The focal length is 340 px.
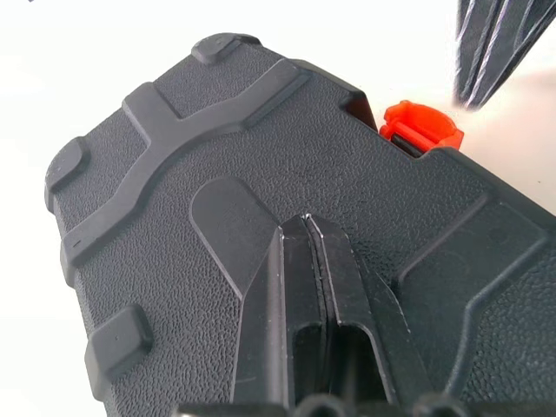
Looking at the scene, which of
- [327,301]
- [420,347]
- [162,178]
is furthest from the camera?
[162,178]

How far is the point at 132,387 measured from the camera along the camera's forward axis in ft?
0.326

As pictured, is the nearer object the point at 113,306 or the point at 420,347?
the point at 420,347

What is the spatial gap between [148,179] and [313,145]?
0.066m

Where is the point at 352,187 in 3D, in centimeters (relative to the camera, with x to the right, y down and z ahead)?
(2.3, -0.7, 10.9)

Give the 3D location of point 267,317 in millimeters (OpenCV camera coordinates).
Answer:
(-2, 19, 59)

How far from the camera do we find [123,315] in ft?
0.352

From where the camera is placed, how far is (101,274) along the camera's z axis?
0.405ft

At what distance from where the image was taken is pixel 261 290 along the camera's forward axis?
6.5 centimetres

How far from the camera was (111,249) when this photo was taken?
0.126m

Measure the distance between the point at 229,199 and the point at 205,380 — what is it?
0.056m

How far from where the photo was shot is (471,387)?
0.077m

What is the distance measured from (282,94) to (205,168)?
4.2 centimetres

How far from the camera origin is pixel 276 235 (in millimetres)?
80

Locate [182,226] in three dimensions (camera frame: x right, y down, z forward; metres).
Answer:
(-0.033, 0.006, 0.120)

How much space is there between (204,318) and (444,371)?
0.065 meters

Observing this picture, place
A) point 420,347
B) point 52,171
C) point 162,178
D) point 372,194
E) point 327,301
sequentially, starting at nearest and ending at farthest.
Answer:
point 327,301, point 420,347, point 372,194, point 162,178, point 52,171

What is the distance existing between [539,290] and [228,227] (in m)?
0.086

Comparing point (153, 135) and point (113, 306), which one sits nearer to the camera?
point (113, 306)

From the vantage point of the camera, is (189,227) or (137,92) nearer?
(189,227)

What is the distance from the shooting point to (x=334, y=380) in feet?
0.199

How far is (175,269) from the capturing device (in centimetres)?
11.3
